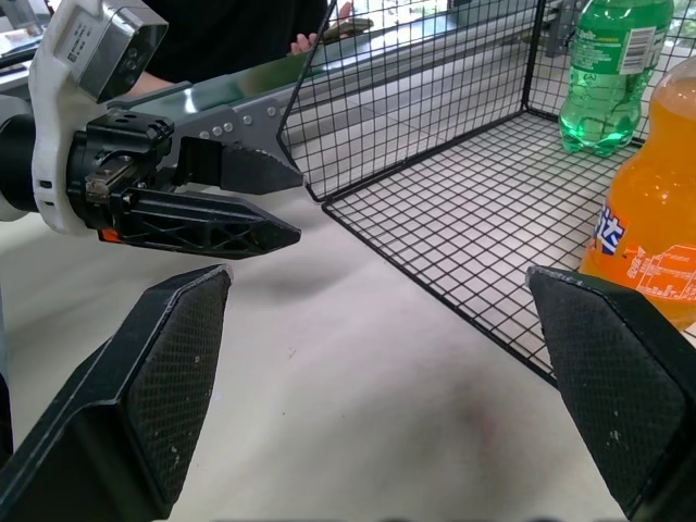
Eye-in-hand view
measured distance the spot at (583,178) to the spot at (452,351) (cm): 20.0
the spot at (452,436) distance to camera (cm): 18.6
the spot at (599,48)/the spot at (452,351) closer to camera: spot at (452,351)
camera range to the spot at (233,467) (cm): 18.5
